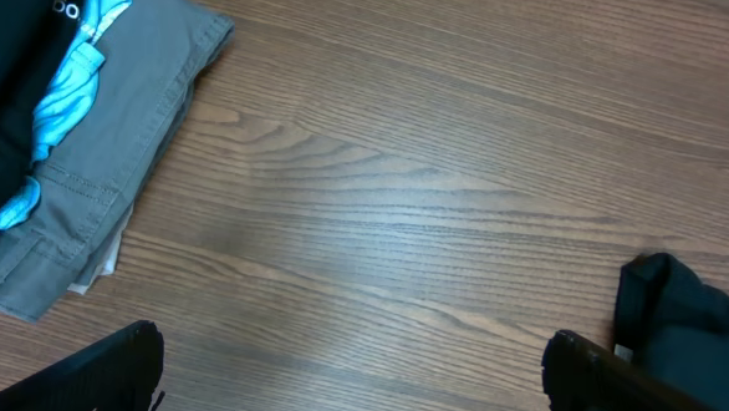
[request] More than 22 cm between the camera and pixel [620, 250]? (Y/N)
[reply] Y
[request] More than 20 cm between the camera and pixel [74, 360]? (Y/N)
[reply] N
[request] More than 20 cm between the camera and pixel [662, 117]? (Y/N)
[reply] Y
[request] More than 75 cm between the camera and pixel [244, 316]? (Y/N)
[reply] N
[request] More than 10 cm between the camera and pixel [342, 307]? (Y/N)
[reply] Y
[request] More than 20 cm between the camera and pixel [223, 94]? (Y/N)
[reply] Y
